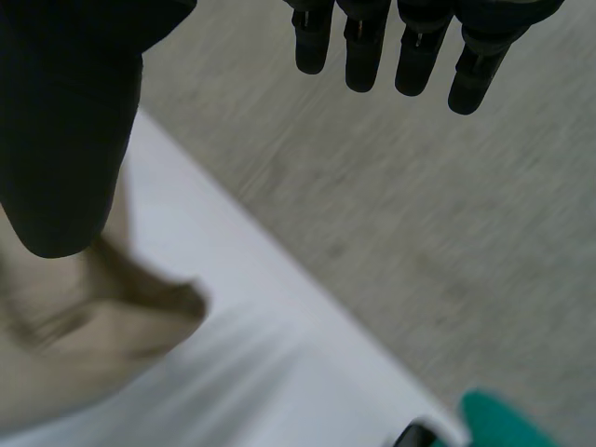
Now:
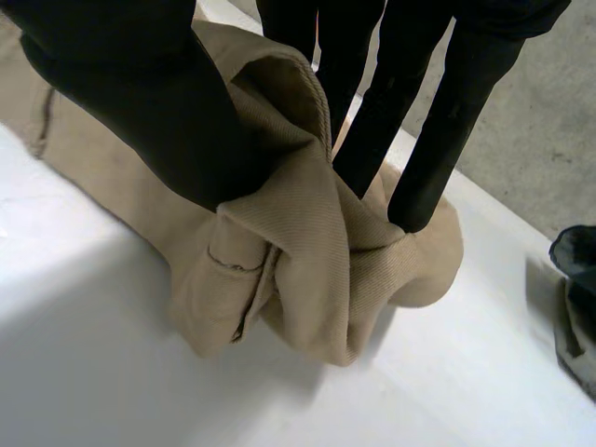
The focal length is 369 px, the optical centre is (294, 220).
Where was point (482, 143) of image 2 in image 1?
[376, 299]
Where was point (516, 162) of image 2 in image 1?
[405, 322]
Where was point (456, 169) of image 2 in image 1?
[352, 320]
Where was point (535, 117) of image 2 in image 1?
[421, 282]
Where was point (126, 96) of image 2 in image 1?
on the gripper
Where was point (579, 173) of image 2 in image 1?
[461, 342]
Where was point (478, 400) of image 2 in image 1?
out of view
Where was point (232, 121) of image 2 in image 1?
on the gripper
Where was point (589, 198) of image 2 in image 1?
[470, 368]
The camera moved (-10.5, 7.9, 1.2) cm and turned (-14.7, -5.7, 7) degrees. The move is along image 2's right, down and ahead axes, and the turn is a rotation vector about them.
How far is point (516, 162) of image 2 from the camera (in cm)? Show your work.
Same point in image 1: (405, 322)
Lens distortion: small
Corrected for the turn = (405, 322) rotated by (14.7, 5.7, -7) degrees = (448, 210)
Shift in x = 448 - 516 = -68 px
Pixels from centre = 448 - 294 = 154 px
Depth = (focal length × move right - pixels from centre × move ahead) / shift = (369 × (-10.5) - 154 × 1.2) / (-68) = (-3874.5 - 184.8) / (-68) = -4059.3 / (-68) = 59.7 cm
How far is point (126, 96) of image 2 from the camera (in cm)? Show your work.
Same point in image 1: it moves with the camera, so can't triangulate
Depth by eye ≈ 6.2 cm
